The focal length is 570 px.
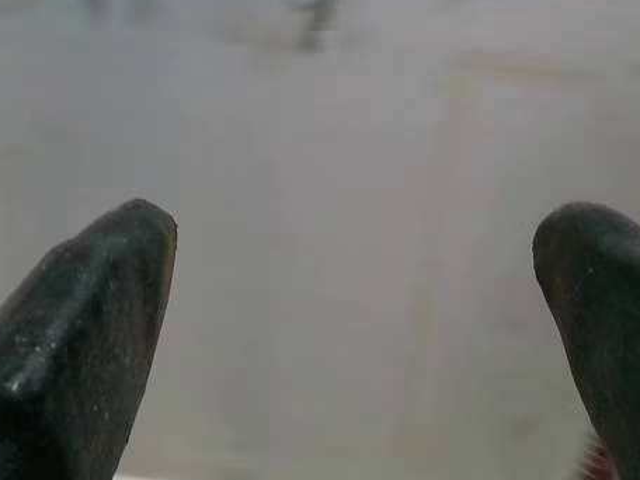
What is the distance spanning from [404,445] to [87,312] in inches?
33.56

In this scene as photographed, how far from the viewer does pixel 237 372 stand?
81.4 centimetres

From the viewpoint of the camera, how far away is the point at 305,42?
608 millimetres

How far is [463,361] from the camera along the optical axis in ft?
2.603

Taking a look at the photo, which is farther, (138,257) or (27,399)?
(138,257)

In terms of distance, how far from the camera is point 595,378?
0.083 m

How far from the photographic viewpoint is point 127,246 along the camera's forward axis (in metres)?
0.080

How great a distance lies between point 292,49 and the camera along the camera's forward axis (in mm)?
613

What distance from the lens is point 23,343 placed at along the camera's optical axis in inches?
2.39

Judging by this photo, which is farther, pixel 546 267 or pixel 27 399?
pixel 546 267

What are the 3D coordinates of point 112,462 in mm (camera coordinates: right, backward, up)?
(-28, -77, -30)

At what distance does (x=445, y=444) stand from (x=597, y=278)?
32.76 inches

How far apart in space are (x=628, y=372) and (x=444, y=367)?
753 mm

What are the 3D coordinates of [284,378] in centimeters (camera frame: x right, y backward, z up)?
(-5.1, -81.6, -19.4)

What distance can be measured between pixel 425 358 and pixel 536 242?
2.354 feet

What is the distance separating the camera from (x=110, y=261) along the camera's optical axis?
74 mm

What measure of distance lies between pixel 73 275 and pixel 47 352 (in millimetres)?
13

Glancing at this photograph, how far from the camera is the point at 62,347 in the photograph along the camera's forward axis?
0.061 meters

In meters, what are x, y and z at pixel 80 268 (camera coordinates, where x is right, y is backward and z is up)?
(-0.031, -0.072, -0.004)
